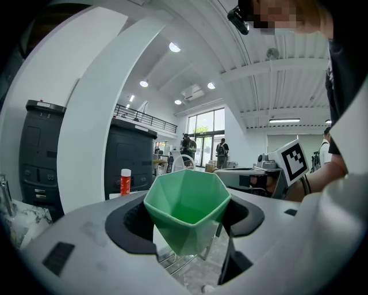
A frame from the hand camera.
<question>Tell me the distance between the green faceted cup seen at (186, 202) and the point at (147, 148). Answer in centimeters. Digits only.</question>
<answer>77.7</answer>
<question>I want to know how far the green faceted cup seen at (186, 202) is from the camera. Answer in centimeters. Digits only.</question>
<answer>11.4</answer>
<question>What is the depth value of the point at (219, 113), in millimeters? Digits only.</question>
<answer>5534</answer>
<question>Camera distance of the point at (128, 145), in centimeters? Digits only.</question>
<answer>62.9</answer>
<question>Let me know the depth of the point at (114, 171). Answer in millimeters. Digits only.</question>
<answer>530</answer>
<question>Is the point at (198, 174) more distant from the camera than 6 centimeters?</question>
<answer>Yes</answer>
